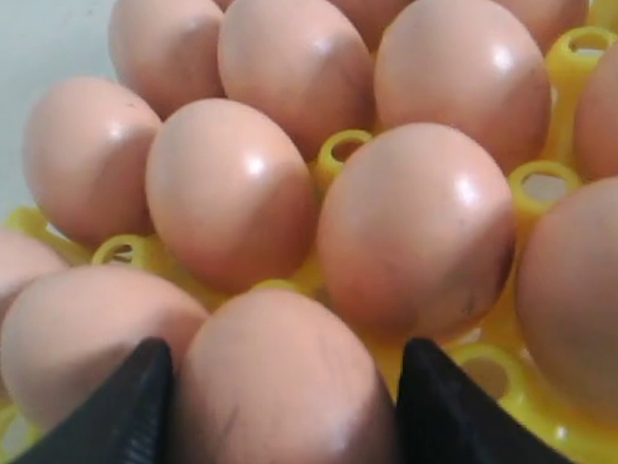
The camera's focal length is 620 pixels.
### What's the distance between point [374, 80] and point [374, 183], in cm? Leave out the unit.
4.4

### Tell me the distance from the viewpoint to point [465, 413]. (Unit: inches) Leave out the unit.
3.6

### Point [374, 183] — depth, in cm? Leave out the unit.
12.3

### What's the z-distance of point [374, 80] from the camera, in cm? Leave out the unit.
15.6

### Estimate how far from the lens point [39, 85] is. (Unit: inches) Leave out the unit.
11.7

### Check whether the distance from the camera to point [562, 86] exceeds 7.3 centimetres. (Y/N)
Y

